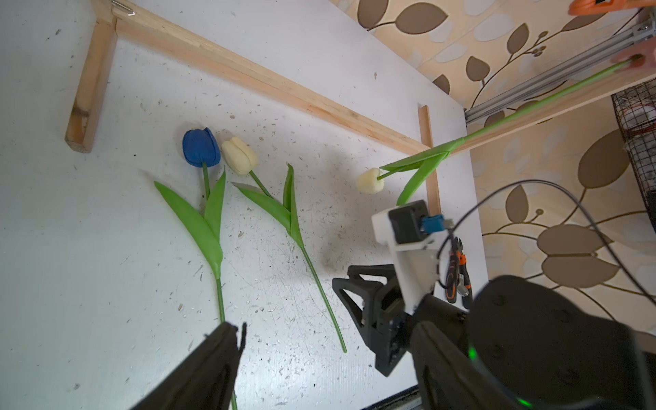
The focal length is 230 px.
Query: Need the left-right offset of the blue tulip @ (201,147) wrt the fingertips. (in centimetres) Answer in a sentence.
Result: Centering the tool tip on the blue tulip @ (201,147) calls for a sideways translation of 14.5 cm to the left.
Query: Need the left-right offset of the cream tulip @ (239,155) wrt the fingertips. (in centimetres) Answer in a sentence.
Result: Centering the tool tip on the cream tulip @ (239,155) calls for a sideways translation of 11.1 cm to the left.
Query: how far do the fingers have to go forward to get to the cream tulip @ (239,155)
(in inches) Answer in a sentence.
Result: The forward offset of the cream tulip @ (239,155) from the gripper's fingertips along the approach axis is 8.8 in.
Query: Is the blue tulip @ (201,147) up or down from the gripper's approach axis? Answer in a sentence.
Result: For pointing at the blue tulip @ (201,147), the required vertical shift in the gripper's own frame is up.
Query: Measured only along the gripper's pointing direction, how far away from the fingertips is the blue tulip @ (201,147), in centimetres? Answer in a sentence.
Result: Counting only the direction the gripper points, the blue tulip @ (201,147) is ahead of the jaw tips by 20.0 cm.
